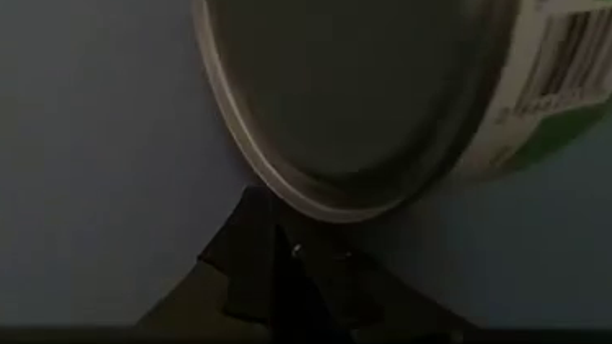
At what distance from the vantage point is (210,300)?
6.4 centimetres

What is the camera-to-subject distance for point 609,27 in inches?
2.56

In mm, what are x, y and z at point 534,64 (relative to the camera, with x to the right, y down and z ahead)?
(26, -13, 65)

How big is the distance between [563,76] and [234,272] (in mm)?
47

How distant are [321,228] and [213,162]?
25 millimetres

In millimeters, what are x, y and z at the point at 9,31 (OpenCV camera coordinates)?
(-68, -32, 111)

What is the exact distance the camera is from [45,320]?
0.267 feet

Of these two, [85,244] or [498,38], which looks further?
[85,244]

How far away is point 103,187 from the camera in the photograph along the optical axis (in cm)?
9.5

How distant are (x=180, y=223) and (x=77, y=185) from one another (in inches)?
0.83

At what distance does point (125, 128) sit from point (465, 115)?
65 millimetres

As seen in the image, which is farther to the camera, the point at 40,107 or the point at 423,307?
the point at 40,107

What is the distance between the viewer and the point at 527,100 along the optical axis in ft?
0.222

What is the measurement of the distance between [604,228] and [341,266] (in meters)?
0.052

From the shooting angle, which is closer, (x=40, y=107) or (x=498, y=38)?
(x=498, y=38)

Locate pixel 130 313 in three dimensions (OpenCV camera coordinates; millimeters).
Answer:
(-28, 23, 84)

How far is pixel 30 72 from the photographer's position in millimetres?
106

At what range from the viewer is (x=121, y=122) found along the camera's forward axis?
0.102 metres

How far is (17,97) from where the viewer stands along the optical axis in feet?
0.335

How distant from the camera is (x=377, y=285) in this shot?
0.234ft
